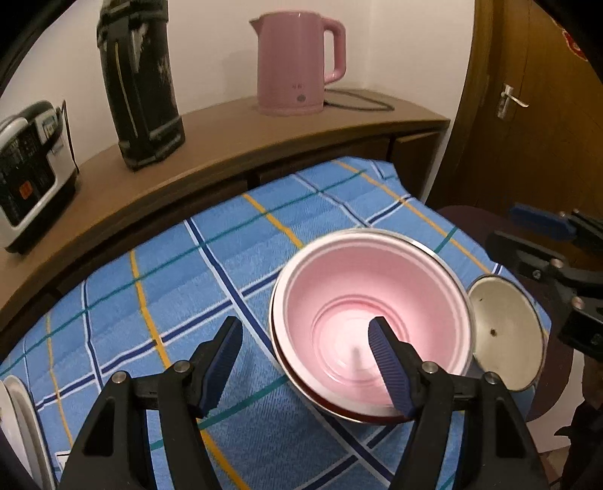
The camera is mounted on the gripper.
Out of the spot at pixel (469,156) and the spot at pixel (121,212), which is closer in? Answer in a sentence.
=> It looks like the spot at pixel (121,212) is nearer.
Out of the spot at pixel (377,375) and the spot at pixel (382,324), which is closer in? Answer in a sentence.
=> It looks like the spot at pixel (382,324) is nearer.
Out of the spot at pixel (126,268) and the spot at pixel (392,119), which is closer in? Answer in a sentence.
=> It looks like the spot at pixel (126,268) is nearer.
